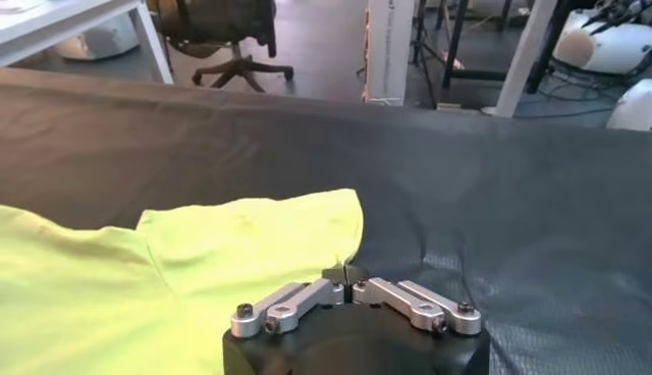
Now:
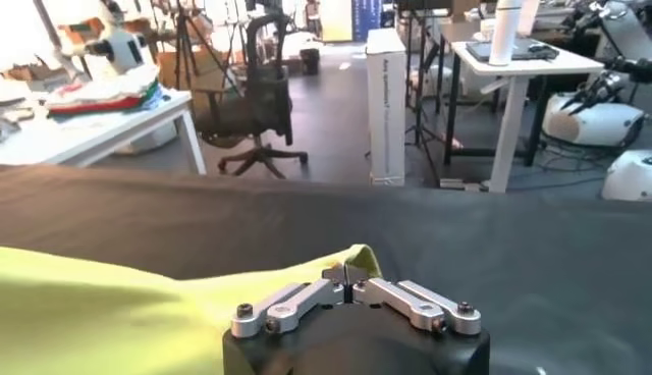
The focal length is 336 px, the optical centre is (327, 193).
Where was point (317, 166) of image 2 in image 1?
[303, 84]
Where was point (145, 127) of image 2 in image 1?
[87, 20]
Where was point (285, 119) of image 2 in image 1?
[268, 26]
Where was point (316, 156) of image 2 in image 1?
[303, 72]
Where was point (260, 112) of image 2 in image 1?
[238, 15]
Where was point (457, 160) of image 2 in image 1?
[457, 83]
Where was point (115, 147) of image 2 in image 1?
[49, 43]
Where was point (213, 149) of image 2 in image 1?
[185, 58]
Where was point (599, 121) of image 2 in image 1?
[616, 45]
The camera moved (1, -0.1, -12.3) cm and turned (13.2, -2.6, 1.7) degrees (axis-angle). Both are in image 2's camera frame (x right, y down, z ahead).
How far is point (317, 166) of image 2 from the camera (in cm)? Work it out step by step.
Same point in image 1: (303, 84)
Lens distortion: small
Without the rotation = (303, 84) rotated by (-13.2, 2.6, -1.7) degrees = (317, 166)
Shift in x = 317 - 317 = 0 px, too small to triangulate
Estimated depth: about 235.9 cm
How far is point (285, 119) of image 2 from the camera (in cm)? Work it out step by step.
Same point in image 1: (268, 26)
Lens distortion: small
Without the rotation = (268, 26) rotated by (-13.2, 2.6, -1.7) degrees = (284, 116)
Shift in y = 116 - 119 = -3 px, too small to triangulate
Estimated depth: about 203.3 cm
